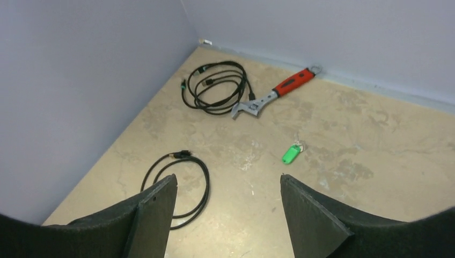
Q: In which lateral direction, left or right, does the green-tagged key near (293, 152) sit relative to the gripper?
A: right
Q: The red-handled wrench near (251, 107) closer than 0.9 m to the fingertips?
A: yes
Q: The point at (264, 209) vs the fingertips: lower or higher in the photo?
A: lower
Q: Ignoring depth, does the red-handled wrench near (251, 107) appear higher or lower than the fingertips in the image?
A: higher
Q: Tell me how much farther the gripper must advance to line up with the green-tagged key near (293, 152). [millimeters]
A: 221
